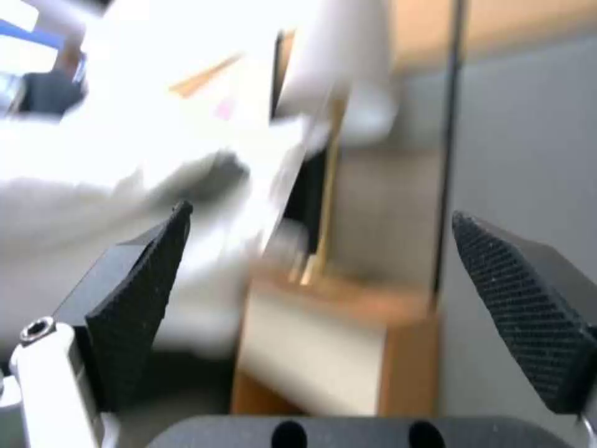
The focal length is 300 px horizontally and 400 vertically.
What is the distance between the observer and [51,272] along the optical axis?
474mm

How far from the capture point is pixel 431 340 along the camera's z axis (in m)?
0.68

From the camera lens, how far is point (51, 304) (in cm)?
47.7

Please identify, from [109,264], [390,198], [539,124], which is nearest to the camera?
[109,264]

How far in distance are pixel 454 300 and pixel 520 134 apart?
313mm

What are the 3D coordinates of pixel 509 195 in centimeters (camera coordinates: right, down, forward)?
(46.5, -4.9, 65.7)

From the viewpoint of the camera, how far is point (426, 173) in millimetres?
784

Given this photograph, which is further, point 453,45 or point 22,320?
point 453,45

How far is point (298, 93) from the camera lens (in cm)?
69.0

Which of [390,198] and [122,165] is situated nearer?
[122,165]

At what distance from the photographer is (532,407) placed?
0.61 m

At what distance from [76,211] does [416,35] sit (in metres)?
0.85

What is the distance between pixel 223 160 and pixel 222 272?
223mm

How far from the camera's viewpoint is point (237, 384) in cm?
73.1

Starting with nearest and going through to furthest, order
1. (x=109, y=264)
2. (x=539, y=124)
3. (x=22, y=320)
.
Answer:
1. (x=109, y=264)
2. (x=22, y=320)
3. (x=539, y=124)

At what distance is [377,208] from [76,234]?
0.71 m

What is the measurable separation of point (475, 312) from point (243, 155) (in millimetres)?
663

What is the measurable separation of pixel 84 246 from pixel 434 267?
2.459ft

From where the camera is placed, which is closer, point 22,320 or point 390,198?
point 22,320

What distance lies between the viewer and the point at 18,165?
0.43 meters

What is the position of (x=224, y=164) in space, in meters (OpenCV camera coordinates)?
(-0.195, -0.119, 0.790)

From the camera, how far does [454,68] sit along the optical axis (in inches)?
29.42

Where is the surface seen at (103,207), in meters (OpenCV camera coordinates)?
(-0.332, -0.023, 0.510)
